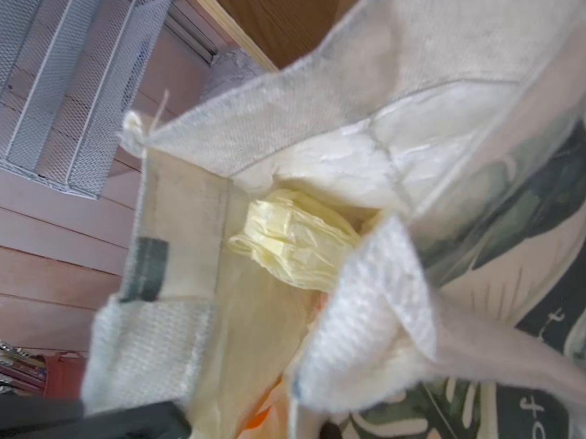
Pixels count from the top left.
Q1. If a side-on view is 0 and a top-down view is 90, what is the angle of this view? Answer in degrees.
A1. 50 deg.

